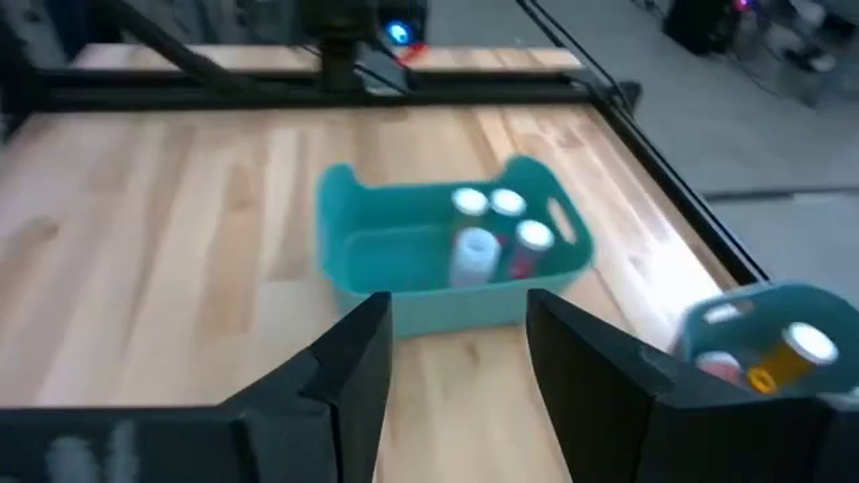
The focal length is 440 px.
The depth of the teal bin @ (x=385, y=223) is 412 mm.
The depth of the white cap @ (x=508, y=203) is 372 mm.
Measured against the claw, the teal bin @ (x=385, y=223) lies left.
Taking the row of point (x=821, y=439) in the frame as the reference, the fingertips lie above it.
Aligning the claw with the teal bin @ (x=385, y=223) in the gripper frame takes 50 mm left and 76 mm down.
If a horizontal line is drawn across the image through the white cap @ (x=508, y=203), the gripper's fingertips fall below it.
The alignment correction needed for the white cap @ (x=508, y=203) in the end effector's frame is 58 mm right and 47 mm down.
